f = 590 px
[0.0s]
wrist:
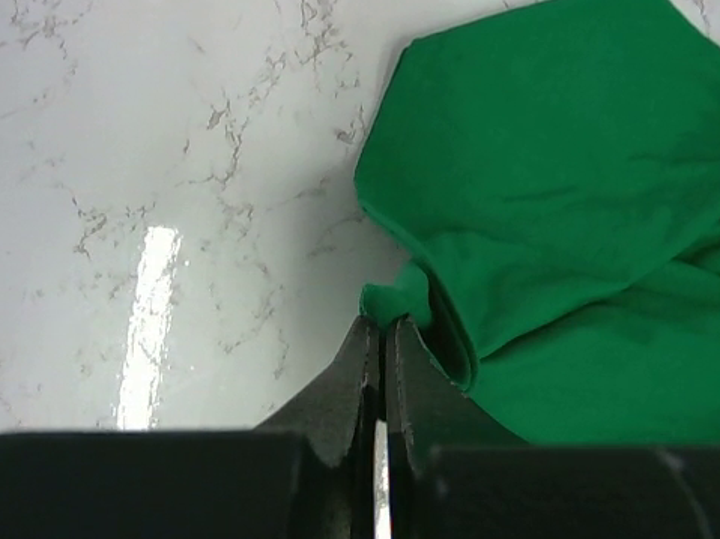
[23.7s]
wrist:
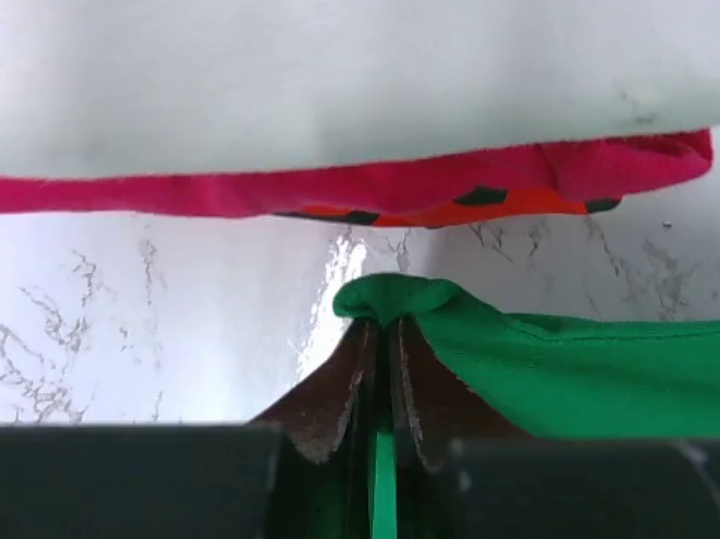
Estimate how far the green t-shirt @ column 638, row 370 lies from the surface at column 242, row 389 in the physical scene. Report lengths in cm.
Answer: Straight line: 14.8 cm.
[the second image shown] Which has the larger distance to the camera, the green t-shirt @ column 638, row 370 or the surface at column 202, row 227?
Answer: The surface at column 202, row 227 lies farther out.
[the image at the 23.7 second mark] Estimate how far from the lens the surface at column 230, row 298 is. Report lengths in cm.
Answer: Roughly 23.5 cm from the viewpoint.
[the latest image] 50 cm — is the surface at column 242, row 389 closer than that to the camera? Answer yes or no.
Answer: yes
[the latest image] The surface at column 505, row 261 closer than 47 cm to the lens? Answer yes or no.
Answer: yes
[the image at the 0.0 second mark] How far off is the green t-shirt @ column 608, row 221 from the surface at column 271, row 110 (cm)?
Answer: Best guess: 21.6 cm.
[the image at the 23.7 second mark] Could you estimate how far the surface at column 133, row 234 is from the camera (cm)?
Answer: It's roughly 23.8 cm from the lens.
